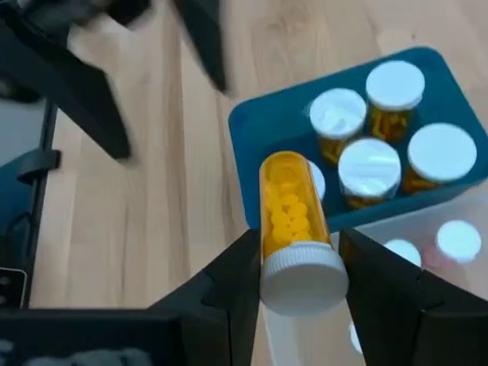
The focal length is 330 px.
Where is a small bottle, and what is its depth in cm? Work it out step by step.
Location: (394, 85)
Opposite edges: (395, 61), (395, 142)
Apparent size = 142 - 61 = 81 px
True size: about 6.8 cm
Distance from the camera = focal length * true size / apparent size = 330 * 6.8 / 81 = 27.7 cm
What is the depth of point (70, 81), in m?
0.16
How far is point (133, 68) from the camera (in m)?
0.44
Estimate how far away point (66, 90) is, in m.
0.15
